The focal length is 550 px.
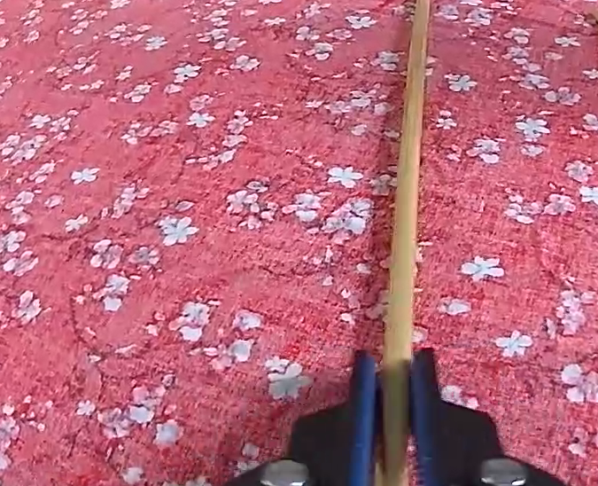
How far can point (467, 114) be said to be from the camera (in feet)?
0.603

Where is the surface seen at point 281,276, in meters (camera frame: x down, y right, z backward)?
(0.009, -0.005, -0.153)

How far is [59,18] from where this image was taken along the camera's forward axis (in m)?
0.281

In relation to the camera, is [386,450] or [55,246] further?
[55,246]

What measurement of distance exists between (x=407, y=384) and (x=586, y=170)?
0.317ft

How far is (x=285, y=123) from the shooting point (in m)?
0.194

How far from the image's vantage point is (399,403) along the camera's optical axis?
12.0 centimetres

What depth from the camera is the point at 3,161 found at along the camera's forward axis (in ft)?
0.683

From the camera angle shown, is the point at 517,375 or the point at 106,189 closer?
the point at 517,375

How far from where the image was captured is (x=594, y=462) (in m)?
0.106

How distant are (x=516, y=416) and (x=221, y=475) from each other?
0.071 m

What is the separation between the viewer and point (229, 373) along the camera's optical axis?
5.37 inches

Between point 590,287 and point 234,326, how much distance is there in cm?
9.8

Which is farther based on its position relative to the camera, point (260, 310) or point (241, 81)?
point (241, 81)

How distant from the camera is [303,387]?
131 mm

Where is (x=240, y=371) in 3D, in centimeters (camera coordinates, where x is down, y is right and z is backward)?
(3.2, -1.5, -13.6)

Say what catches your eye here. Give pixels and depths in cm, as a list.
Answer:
- long bamboo chopstick (411, 176): 16.3 cm
- red flowered cloth (88, 231): 17.5 cm

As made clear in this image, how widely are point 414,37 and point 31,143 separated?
0.553 feet
